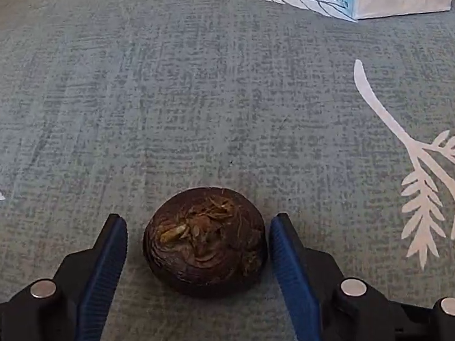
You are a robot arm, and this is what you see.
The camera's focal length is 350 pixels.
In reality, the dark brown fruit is forty-one millimetres wide.
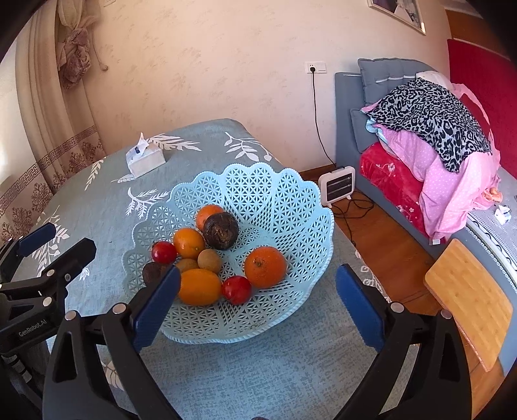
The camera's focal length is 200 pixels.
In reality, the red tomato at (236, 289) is twenty-seven millimetres wide.
